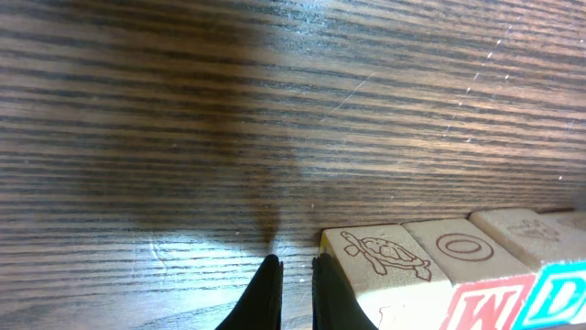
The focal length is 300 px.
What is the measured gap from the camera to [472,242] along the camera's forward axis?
10.1 cm

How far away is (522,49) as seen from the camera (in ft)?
0.30

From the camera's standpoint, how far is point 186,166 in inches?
3.26

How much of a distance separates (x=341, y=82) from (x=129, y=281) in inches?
3.54

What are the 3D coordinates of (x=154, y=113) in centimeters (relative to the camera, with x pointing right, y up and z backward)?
(-3.6, 1.3, -7.5)

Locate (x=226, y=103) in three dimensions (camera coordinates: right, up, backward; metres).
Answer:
(-0.018, 0.017, -0.078)

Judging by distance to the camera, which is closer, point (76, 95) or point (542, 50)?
point (76, 95)

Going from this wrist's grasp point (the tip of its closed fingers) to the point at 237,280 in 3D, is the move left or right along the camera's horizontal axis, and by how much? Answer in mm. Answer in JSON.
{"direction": "left", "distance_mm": 19}

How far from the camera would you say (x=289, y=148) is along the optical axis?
3.44 inches

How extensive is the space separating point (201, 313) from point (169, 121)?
7.2 centimetres

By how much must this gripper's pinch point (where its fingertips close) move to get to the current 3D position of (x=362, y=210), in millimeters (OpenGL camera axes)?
(24, 18, -8)

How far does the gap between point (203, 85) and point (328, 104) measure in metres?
0.03

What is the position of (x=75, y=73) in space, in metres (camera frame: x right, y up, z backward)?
(-0.050, 0.021, -0.068)

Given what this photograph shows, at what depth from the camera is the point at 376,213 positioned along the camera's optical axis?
0.344 feet

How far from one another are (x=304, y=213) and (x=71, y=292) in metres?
0.08

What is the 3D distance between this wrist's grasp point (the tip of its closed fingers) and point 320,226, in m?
0.02

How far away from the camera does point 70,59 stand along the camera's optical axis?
67 millimetres

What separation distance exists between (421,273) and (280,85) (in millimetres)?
67

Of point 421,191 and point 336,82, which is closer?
point 336,82

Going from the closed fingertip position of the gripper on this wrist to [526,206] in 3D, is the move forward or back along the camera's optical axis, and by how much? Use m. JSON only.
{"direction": "forward", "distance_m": 0.026}

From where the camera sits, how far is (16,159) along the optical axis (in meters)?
0.07

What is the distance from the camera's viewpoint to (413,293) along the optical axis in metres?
0.08

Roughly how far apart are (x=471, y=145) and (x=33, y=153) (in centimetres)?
12.9

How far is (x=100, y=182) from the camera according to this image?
0.08 metres
